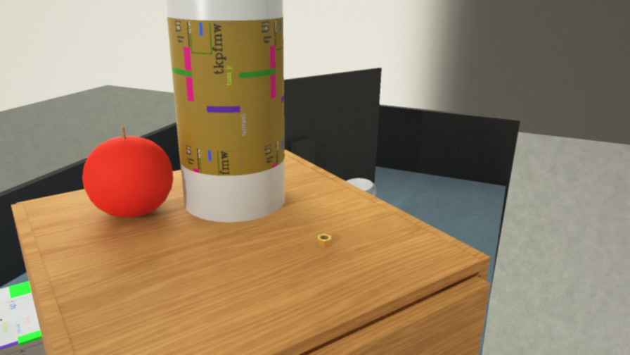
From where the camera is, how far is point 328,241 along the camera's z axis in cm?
36.8

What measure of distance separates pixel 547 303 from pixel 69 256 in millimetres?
2320

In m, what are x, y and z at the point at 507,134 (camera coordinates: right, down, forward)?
(0.633, -0.142, 1.650)

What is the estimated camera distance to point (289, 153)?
558 mm

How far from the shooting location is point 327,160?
4.299 ft

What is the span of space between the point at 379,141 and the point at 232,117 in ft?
4.891

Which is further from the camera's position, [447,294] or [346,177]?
[346,177]

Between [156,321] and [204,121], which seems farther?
[204,121]

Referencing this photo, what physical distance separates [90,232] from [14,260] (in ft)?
3.056

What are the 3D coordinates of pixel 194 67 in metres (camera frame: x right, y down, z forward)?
(-0.087, -0.079, 0.361)

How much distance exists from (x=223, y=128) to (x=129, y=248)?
0.363 ft

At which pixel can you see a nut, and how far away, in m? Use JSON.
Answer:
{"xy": [324, 240], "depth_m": 0.367}

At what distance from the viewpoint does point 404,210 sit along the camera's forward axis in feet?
4.994

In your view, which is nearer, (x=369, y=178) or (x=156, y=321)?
(x=156, y=321)

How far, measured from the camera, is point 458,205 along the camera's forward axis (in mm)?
1561

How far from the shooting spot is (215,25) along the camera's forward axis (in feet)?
1.136

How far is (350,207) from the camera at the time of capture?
0.432 metres

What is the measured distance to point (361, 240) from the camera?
0.378m
